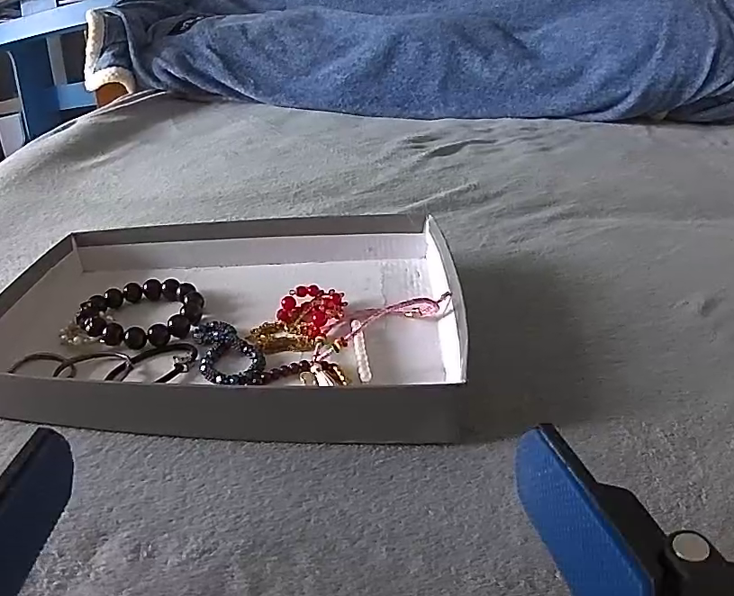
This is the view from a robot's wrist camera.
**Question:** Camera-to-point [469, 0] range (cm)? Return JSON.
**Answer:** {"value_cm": 99}

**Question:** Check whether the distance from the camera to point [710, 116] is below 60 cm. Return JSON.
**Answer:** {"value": false}

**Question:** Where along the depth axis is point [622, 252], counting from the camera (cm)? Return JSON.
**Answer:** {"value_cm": 43}

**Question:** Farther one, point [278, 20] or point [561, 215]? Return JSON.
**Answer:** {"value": "point [278, 20]"}

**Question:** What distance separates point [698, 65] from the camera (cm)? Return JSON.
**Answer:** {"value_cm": 77}

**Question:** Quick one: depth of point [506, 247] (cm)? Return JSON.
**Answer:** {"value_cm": 44}

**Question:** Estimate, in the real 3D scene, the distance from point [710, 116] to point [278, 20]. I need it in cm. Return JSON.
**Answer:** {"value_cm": 86}

